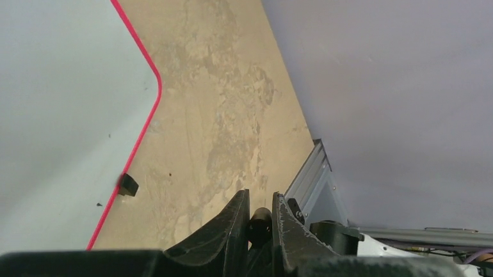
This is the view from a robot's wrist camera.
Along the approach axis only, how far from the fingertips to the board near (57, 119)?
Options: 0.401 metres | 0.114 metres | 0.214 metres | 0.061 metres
0.061 metres
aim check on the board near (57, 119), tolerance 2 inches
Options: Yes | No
No
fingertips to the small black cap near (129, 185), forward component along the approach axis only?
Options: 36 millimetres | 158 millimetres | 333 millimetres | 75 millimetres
75 millimetres
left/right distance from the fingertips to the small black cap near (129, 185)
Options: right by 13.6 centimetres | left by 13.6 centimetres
left by 13.6 centimetres
